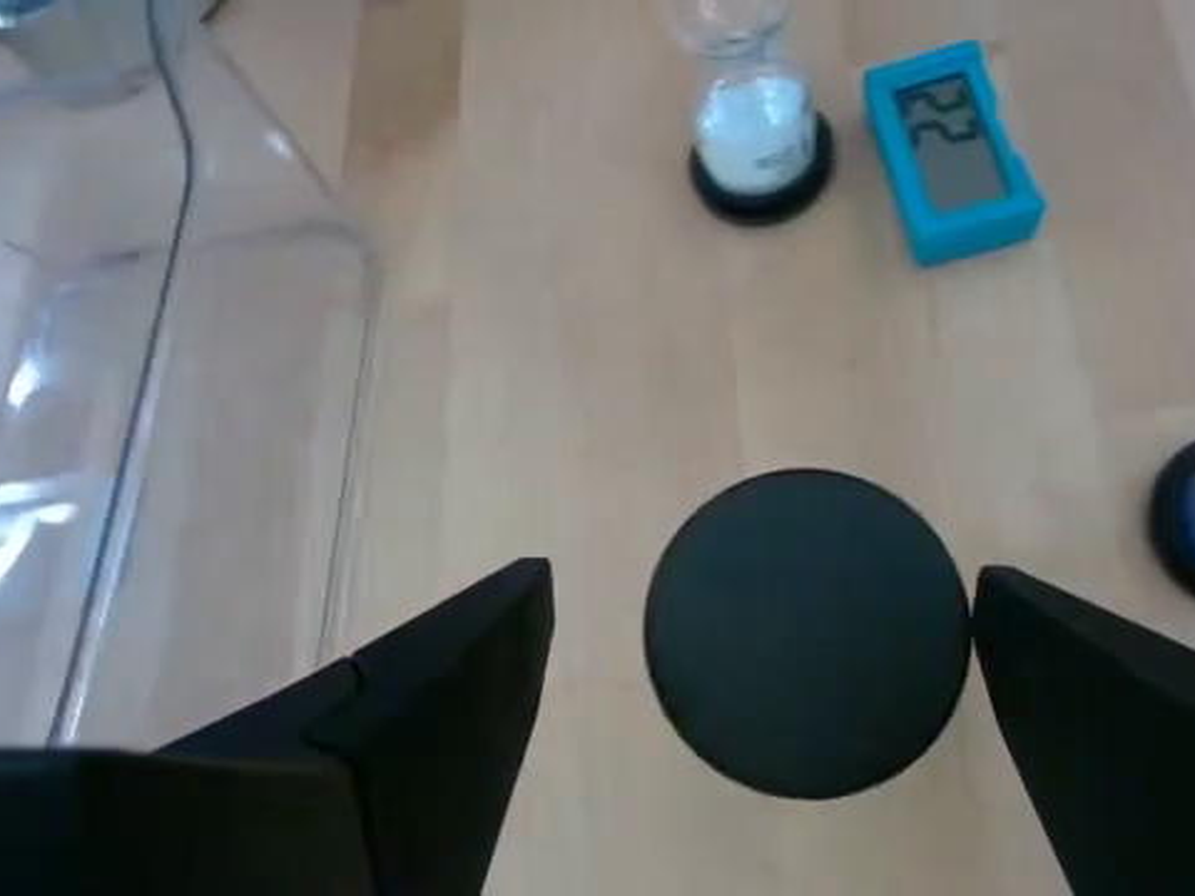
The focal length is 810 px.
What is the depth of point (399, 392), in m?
0.263
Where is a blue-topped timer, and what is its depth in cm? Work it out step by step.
Pixel: (967, 195)
Opposite edges: (889, 174), (1007, 135)
Size in the image = √((1007 − 889)² + (174 − 135)²) = 124 px
True size ≈ 3.5 cm
Distance = focal length × true size ÷ size in the image = 810 × 3.5 ÷ 124 = 22.9 cm
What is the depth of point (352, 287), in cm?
28.2
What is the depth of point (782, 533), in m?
0.116
